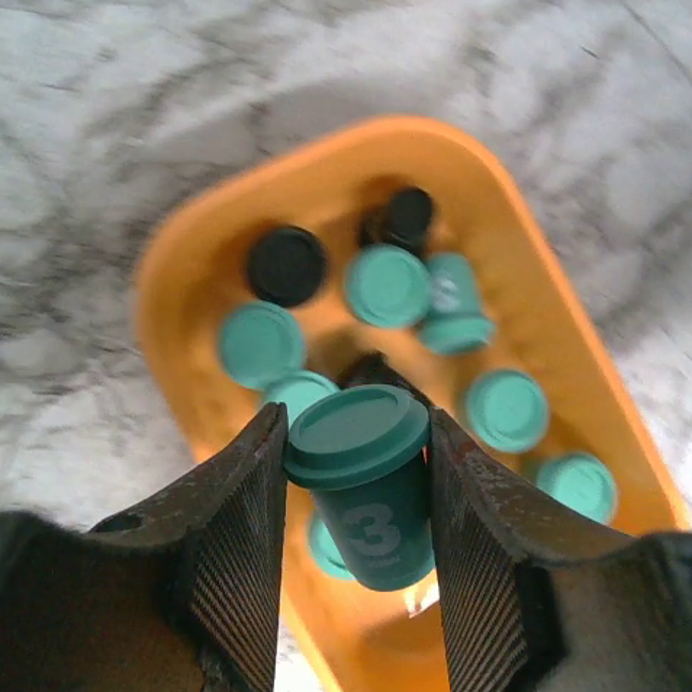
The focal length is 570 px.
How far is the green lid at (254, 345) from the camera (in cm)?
23.3
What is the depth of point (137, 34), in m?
0.28
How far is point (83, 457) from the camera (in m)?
0.26
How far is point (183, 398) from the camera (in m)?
0.21
